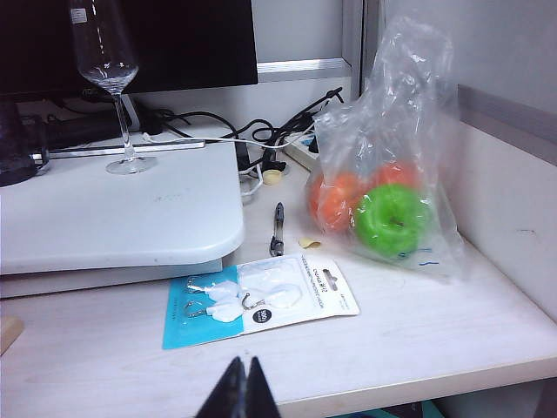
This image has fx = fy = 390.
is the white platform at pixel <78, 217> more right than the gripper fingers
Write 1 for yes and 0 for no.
0
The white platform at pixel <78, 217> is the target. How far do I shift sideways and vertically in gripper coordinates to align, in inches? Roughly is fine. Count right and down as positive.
[-9, 6]
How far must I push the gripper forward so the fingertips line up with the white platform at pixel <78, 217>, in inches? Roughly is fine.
12
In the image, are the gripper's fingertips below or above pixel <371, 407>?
above
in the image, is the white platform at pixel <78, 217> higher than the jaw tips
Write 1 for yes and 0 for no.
1
